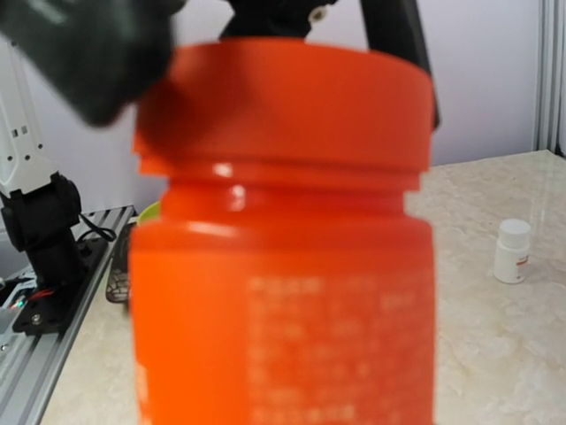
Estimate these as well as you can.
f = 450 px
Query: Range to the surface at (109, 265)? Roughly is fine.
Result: About 57 cm from the camera.
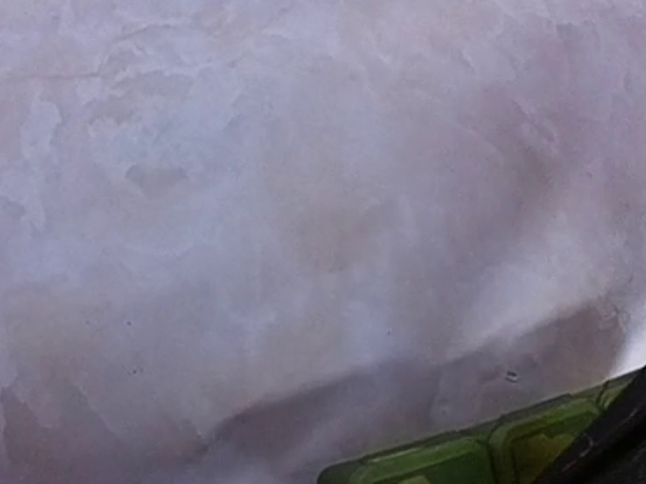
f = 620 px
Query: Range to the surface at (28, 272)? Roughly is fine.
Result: About 11 cm from the camera.
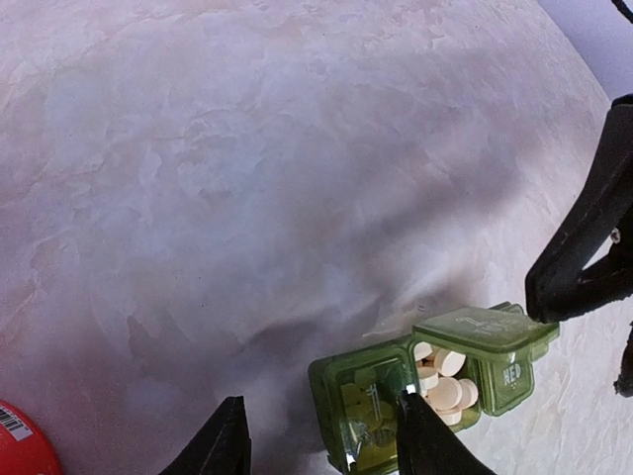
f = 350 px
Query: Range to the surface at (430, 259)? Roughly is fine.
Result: About 14 cm from the camera.
